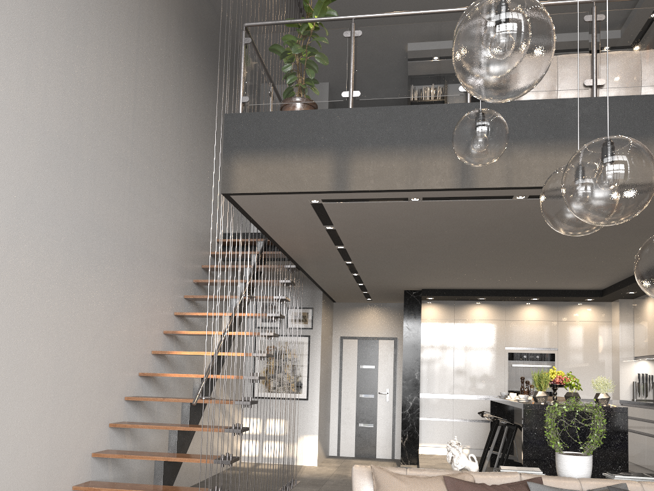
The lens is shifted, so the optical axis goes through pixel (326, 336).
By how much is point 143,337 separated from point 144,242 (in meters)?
0.91

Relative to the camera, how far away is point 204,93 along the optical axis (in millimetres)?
6815

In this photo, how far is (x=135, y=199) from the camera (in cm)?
520

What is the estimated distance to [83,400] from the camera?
4441 mm

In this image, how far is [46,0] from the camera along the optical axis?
154 inches

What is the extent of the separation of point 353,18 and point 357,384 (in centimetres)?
634

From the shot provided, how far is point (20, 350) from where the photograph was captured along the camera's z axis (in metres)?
3.72

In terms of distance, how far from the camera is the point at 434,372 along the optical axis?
27.5ft

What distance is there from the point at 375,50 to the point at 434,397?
212 inches

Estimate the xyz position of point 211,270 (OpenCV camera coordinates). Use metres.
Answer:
(-1.44, -0.83, 6.98)

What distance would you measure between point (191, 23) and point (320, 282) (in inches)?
137

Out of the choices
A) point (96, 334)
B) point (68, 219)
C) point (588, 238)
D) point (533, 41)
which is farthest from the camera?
point (588, 238)

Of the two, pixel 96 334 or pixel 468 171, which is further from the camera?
pixel 96 334

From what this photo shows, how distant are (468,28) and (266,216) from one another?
3.45 meters

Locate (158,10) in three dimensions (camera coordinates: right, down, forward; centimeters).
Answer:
(-169, -325, 558)

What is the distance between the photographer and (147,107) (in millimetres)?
5393

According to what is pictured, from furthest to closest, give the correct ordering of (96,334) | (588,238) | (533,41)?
(588,238) > (96,334) > (533,41)

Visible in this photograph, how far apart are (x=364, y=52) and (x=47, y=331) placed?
3.04 metres

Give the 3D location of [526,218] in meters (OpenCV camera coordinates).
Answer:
(1.59, -0.94, 4.44)

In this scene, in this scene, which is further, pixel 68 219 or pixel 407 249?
pixel 407 249

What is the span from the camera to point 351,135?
3944 millimetres

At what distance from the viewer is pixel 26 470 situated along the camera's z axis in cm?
380

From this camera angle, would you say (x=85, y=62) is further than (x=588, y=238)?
No
